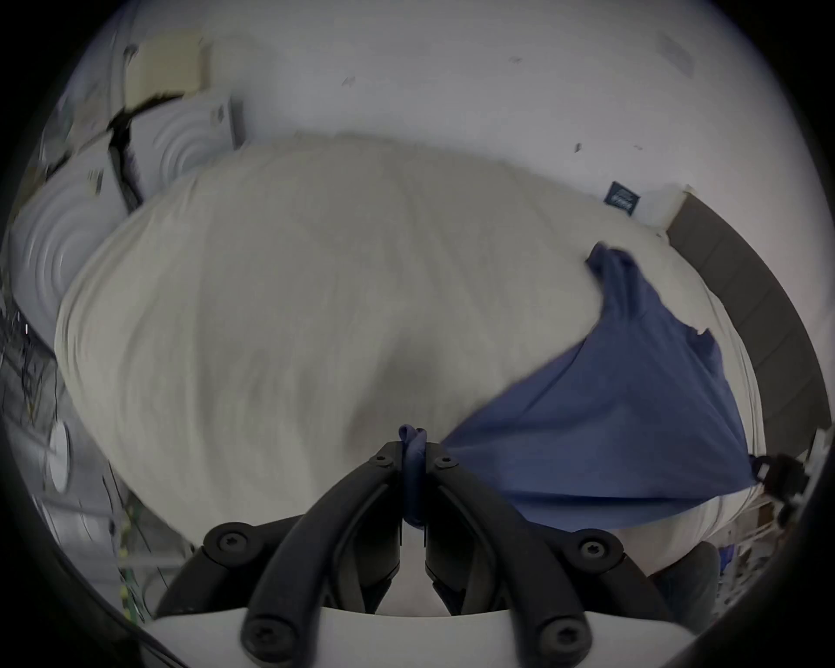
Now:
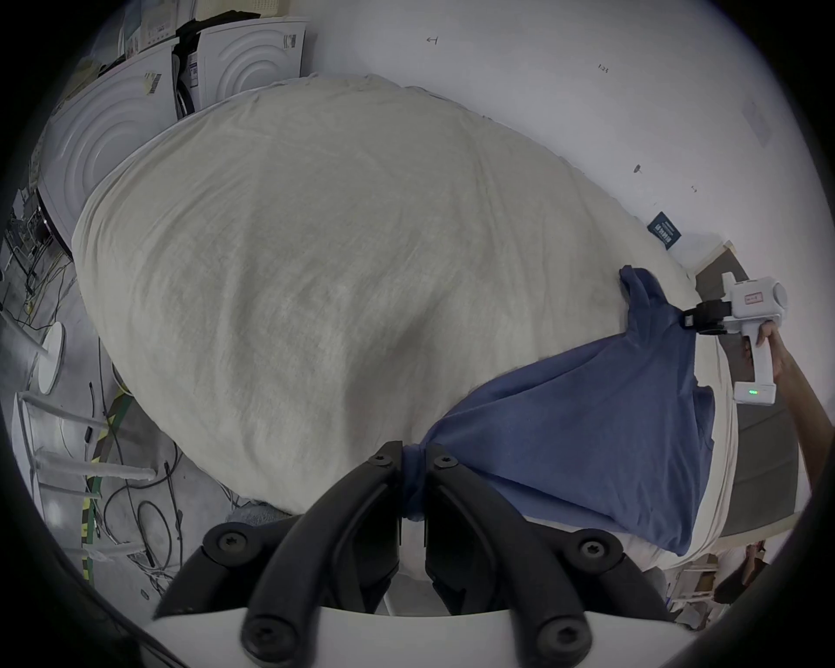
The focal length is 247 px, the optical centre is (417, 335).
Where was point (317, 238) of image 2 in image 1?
[259, 327]
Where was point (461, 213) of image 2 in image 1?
[400, 258]
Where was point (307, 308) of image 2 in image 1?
[261, 404]
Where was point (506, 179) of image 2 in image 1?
[445, 205]
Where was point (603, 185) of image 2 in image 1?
[550, 177]
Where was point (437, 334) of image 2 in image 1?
[392, 401]
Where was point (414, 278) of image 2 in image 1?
[358, 346]
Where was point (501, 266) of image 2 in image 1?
[451, 303]
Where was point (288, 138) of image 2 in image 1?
[225, 222]
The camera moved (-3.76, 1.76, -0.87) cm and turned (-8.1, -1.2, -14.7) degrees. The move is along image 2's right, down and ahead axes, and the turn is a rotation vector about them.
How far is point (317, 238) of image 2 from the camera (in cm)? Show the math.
In image 1: (259, 327)
Lens distortion: too large to triangulate
Estimated depth ≈ 19.8 cm
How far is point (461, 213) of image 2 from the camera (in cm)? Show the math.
In image 1: (400, 258)
Lens distortion: too large to triangulate
Estimated depth ≈ 26.1 cm
